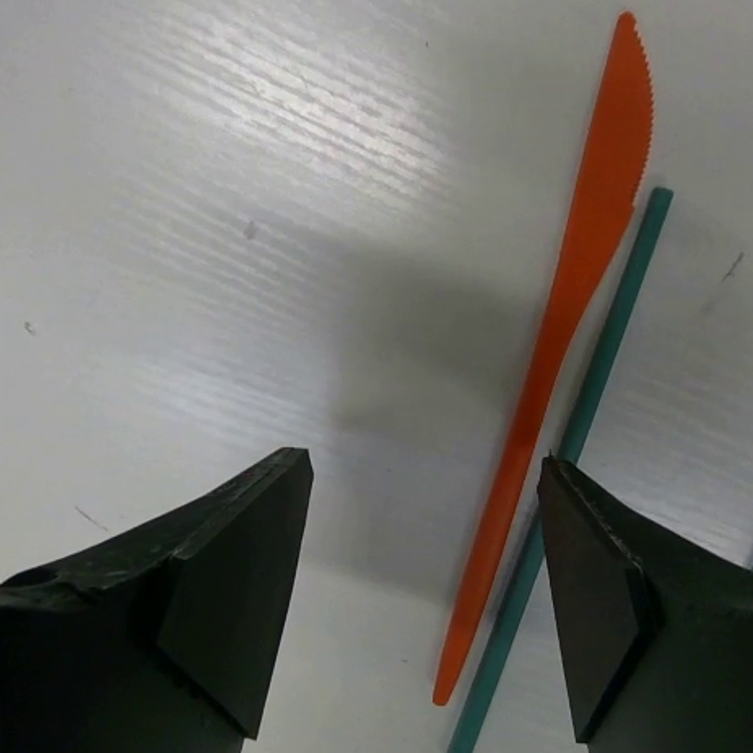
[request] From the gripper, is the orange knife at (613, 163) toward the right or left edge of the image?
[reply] Right.
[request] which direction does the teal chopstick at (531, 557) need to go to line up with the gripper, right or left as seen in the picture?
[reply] Left.
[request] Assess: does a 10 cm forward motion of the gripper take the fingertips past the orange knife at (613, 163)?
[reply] Yes.
